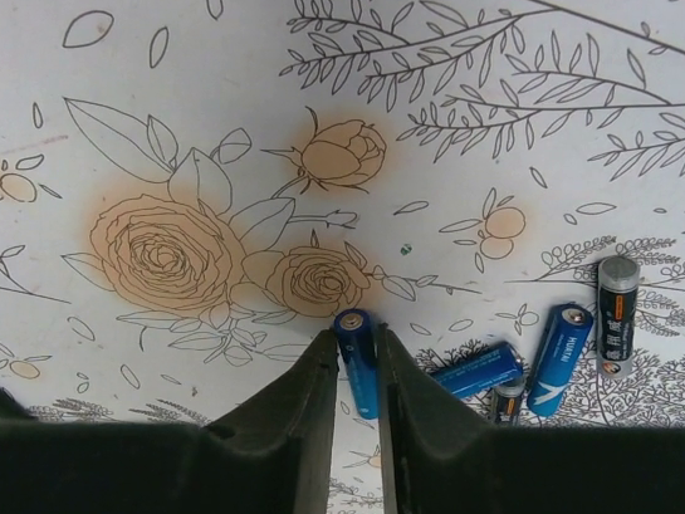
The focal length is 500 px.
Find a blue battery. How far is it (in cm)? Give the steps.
Location: (571, 321)
Edges: (539, 353), (574, 366)
Apparent span = sqrt((574 - 539)^2 + (366 - 353)^2) = 37 px
Actual span ≈ 1.0 cm
Depth = focal length * actual span / apparent span = 500 * 1.0 / 37 = 13.5 cm
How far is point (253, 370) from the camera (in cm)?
16.3
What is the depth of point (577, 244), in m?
0.128
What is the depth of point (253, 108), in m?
0.105
